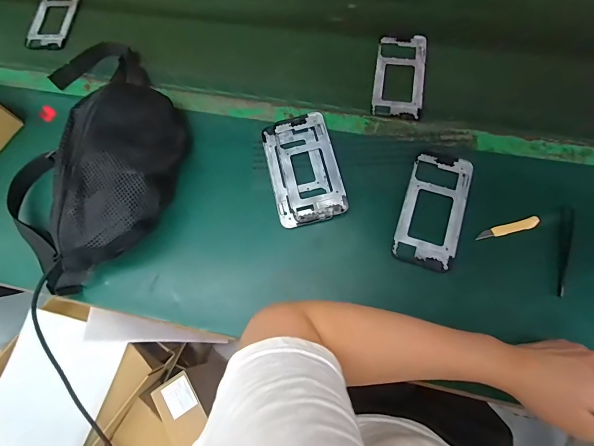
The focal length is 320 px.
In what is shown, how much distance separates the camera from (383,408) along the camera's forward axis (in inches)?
18.28

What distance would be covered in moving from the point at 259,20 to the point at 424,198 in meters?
0.41

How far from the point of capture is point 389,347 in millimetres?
325

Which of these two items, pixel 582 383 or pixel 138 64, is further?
pixel 138 64

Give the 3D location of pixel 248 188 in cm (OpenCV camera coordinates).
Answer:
(-6.9, -5.0, 46.3)

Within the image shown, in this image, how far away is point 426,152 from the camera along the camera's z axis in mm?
457

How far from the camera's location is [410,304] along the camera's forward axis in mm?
435

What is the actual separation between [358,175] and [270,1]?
0.36 meters

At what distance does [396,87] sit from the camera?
51.3 cm

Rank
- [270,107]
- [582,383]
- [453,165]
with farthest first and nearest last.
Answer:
1. [270,107]
2. [453,165]
3. [582,383]

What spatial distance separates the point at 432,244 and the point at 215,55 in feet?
1.51

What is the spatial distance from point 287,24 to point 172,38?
20.1 cm

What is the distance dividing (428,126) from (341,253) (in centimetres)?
22.3

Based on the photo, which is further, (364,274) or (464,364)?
(364,274)

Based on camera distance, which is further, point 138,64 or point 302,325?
point 138,64

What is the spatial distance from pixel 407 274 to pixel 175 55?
0.52 m

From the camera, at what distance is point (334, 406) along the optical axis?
21.2 centimetres

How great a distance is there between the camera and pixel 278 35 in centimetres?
53.8

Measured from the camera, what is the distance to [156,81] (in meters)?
0.54

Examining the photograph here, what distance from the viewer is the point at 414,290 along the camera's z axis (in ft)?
1.41

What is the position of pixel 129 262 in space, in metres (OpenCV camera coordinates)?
(-0.226, 0.053, 0.435)

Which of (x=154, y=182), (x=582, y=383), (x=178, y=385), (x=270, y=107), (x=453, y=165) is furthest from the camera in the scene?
(x=178, y=385)

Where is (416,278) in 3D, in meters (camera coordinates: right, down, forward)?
(0.154, 0.072, 0.422)
